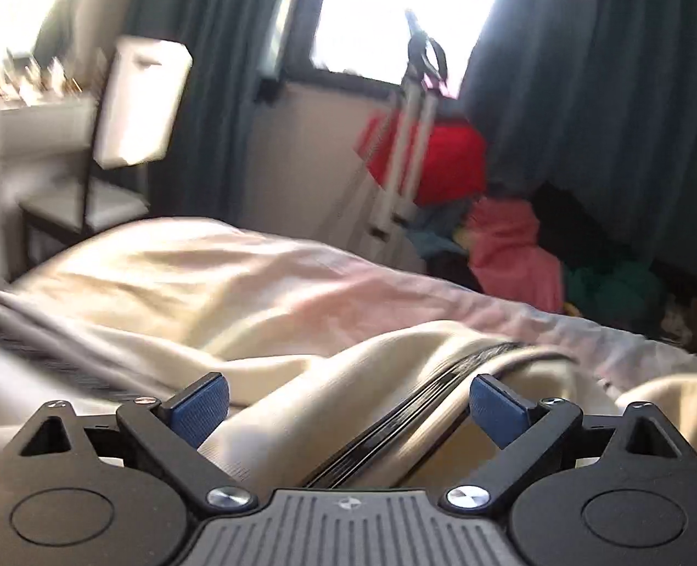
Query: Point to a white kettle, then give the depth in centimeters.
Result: No white kettle in view, so I can't say.
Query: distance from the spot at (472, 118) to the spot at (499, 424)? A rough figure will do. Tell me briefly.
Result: About 140 cm, straight-line.
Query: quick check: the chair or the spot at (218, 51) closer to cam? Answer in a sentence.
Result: The chair is closer.
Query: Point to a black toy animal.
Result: There isn't a black toy animal in this view.
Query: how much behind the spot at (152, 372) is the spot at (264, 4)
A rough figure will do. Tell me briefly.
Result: Close to 110 cm.
